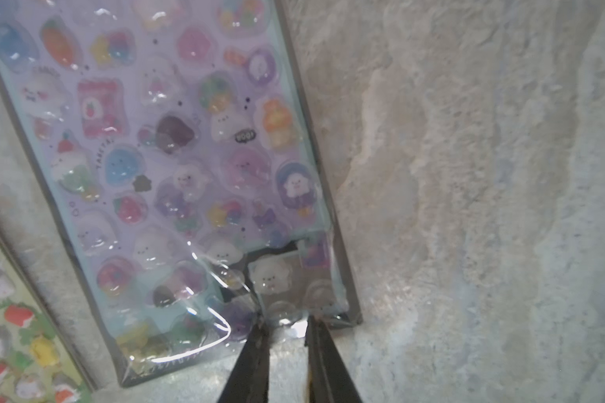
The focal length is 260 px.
[request] Please give the three-axis offset from the jaws to the purple sheet located at (150, 95). In cm, please. Round it. Just the number. Use signs: + is right and down and forward.
[reply] [-5, -7, 2]
